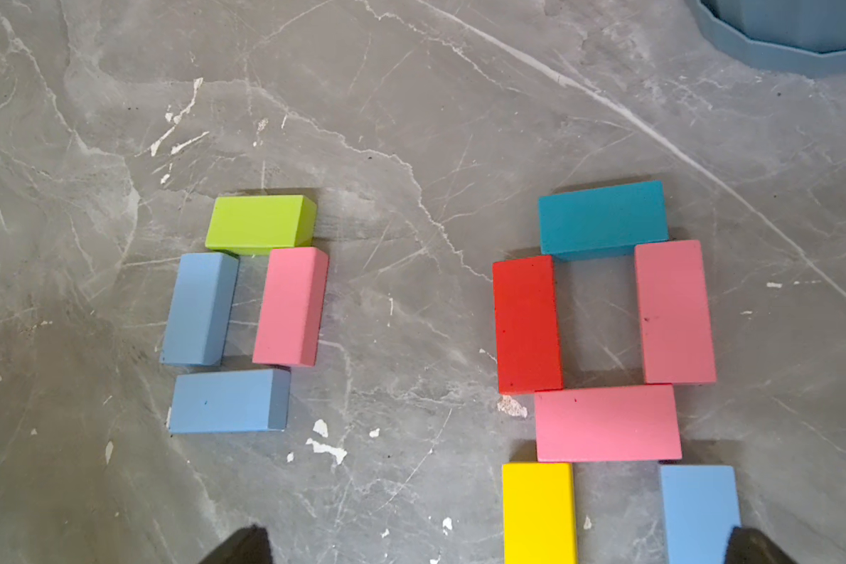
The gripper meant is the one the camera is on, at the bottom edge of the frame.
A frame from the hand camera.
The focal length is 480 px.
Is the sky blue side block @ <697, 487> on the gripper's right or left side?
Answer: With the gripper as reference, the sky blue side block @ <697, 487> sits to the right.
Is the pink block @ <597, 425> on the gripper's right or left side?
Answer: With the gripper as reference, the pink block @ <597, 425> sits to the right.
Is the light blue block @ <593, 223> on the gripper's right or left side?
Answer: With the gripper as reference, the light blue block @ <593, 223> sits to the right.
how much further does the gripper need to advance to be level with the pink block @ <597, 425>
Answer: Along where the gripper points, the separation between its tips and the pink block @ <597, 425> is 9.7 centimeters.
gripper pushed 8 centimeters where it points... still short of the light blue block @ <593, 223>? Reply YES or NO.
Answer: YES
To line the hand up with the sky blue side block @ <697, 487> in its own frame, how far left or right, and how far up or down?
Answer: The alignment correction needed for the sky blue side block @ <697, 487> in the gripper frame is 8.3 centimeters to the right and 6.7 centimeters down.
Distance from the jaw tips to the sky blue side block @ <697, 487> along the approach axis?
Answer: The forward distance from the fingertips along the gripper's pointing direction to the sky blue side block @ <697, 487> is 7.6 centimeters.
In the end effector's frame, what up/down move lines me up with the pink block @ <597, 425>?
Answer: In gripper coordinates, the vertical correction needed to align with the pink block @ <597, 425> is 5.6 centimeters down.
